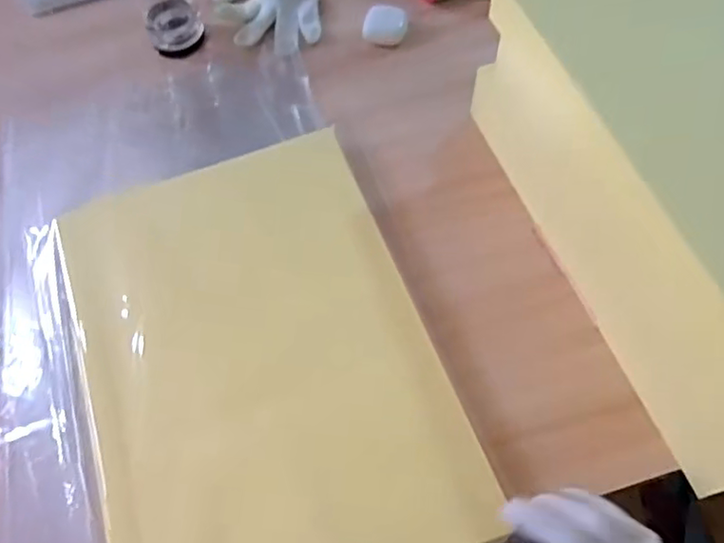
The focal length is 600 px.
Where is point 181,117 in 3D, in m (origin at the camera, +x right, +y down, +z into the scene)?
(-0.204, -0.173, 0.673)

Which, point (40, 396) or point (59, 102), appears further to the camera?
point (59, 102)

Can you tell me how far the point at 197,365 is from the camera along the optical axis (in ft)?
1.621

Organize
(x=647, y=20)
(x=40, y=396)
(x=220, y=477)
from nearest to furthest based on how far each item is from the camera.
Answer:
1. (x=220, y=477)
2. (x=40, y=396)
3. (x=647, y=20)

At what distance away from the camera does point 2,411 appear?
0.510 metres

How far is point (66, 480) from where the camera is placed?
1.574ft

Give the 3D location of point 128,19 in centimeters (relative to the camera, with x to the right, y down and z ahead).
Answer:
(-29.3, -31.3, 74.6)

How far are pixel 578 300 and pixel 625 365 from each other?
6.8cm

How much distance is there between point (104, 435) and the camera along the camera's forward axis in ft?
1.569

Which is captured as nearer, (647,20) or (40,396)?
(40,396)

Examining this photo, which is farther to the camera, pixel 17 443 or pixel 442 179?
pixel 442 179

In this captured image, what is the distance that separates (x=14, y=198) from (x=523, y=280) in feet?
1.727

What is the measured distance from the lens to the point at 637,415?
0.514 meters

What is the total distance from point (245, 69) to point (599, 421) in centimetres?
52.5

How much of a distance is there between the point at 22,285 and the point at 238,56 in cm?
35.6

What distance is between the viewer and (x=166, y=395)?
0.485m

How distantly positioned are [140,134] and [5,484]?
382 mm

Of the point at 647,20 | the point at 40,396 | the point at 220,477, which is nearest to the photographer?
the point at 220,477

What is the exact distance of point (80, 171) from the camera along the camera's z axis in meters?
0.633

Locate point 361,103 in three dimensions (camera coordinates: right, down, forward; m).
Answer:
(-0.003, -0.182, 0.672)

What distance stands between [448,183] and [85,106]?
1.358ft

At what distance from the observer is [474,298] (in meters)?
0.565

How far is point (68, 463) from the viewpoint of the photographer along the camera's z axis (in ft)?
1.589
